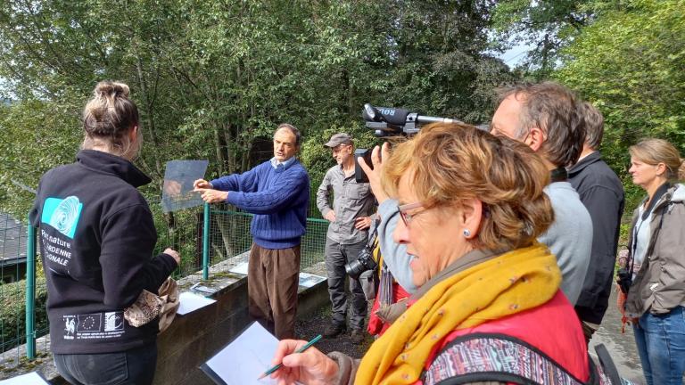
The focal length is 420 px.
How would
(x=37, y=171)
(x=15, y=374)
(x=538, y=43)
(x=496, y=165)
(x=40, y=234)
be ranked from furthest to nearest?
(x=538, y=43), (x=37, y=171), (x=15, y=374), (x=40, y=234), (x=496, y=165)

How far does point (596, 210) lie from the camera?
2.03m

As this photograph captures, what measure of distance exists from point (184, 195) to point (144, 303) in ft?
3.93

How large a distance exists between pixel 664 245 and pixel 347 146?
298cm

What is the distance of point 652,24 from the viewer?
8.12 metres

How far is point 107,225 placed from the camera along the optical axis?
67.4 inches

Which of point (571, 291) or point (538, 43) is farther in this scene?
point (538, 43)

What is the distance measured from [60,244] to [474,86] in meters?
12.6

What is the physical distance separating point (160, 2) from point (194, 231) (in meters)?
8.15

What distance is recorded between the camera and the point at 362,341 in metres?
4.43

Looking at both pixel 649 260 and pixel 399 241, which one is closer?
pixel 399 241

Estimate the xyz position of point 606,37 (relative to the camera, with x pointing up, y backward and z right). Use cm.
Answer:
(351, -941, 597)

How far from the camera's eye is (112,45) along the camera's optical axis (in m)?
10.4

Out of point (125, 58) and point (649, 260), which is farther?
point (125, 58)

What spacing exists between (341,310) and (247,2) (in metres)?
8.06

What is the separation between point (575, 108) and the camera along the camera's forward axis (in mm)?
1639

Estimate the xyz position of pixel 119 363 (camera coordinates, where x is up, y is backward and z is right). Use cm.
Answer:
(-75, -183, -98)

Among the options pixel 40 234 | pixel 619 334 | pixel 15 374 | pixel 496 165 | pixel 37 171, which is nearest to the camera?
pixel 496 165

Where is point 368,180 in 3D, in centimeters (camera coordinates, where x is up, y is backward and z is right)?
(6, -208, 13)

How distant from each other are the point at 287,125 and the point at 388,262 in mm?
2488

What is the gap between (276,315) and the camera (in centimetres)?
355

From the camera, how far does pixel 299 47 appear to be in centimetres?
1005

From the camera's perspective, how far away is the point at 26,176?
10.0 m
